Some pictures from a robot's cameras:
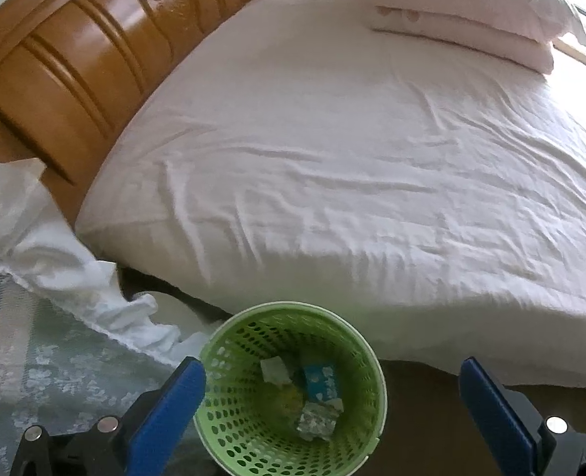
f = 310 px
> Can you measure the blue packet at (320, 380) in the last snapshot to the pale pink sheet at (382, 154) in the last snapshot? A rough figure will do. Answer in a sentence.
The real-world distance between the blue packet at (320, 380) in the last snapshot and the pale pink sheet at (382, 154) in the last snapshot is approximately 458 mm.
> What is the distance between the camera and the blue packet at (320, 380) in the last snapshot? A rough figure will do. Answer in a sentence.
The blue packet at (320, 380) in the last snapshot appears at a camera distance of 567 mm.
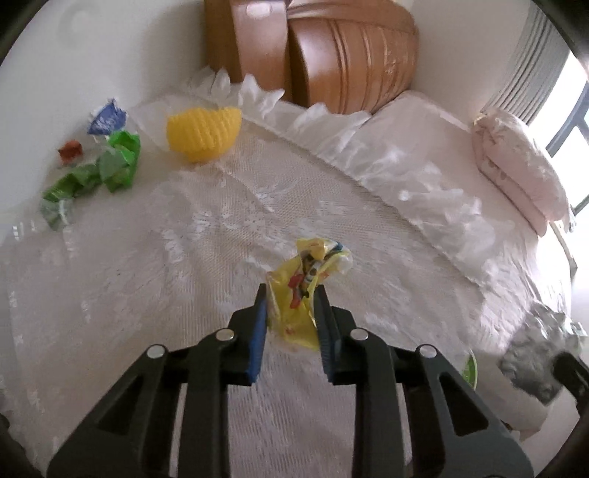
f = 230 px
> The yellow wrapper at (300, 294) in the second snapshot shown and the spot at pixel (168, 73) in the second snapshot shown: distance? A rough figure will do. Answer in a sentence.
Going straight from the yellow wrapper at (300, 294) in the second snapshot shown to the spot at pixel (168, 73) in the second snapshot shown covers 445 mm.
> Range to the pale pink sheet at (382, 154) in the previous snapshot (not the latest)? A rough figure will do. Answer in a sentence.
The pale pink sheet at (382, 154) in the previous snapshot (not the latest) is at a depth of 557 mm.
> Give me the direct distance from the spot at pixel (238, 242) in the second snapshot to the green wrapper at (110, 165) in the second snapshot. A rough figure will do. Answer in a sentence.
distance from the spot at pixel (238, 242) in the second snapshot to the green wrapper at (110, 165) in the second snapshot is roughly 141 mm
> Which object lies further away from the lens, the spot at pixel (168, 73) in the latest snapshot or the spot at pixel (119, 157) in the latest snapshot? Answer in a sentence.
Of the pair the spot at pixel (168, 73) in the latest snapshot and the spot at pixel (119, 157) in the latest snapshot, the one farther out is the spot at pixel (168, 73) in the latest snapshot.
